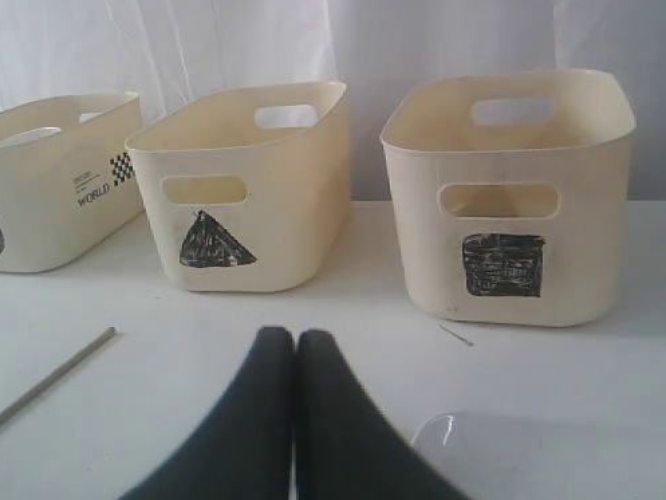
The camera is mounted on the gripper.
### is the point at 247,310 closer than 140 cm to the camera
Yes or no?
Yes.

### How far does the point at 500,455 lie from the point of view of this shot, in cm?
41.3 cm.

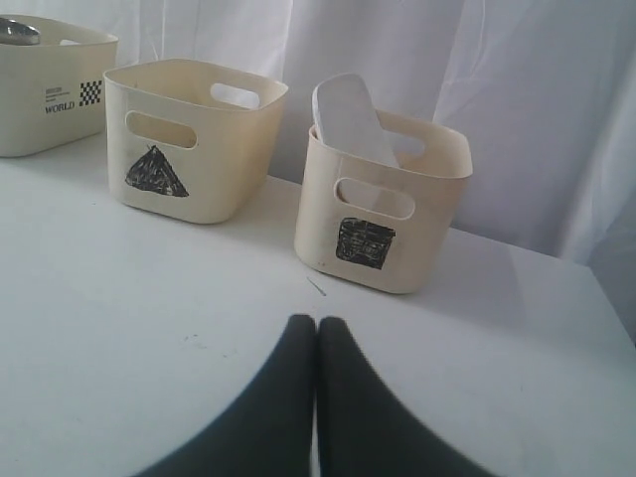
### is the point at 505,214 closer than 200 cm to the camera
Yes or no?
Yes.

### How far does the point at 66,412 lie from the point of view of this shot, in cm?
33.0 cm.

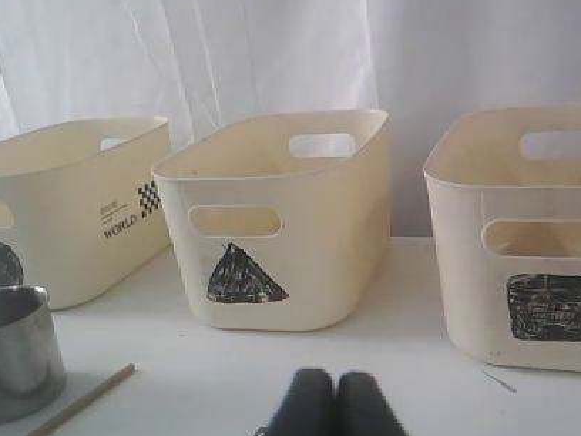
### is the point at 108,294 closer than 100 cm to the camera
Yes or no?
Yes.

### How far does the point at 190,227 lie from the point of view of this shot, in cm?
59.6 cm.

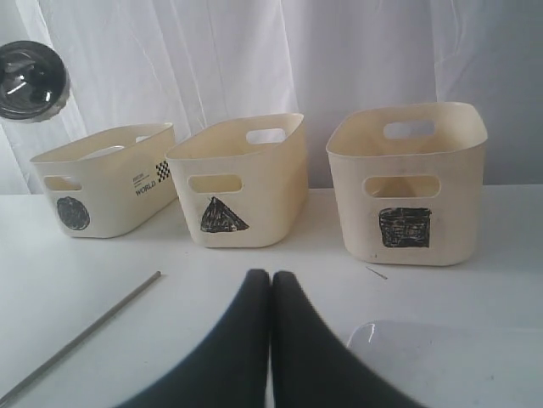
### is the point at 517,143 closer than 100 cm to the camera
Yes or no?
Yes.

### How far does the point at 321,340 lie from the point of view of this shot, in cm?
7.7 cm.

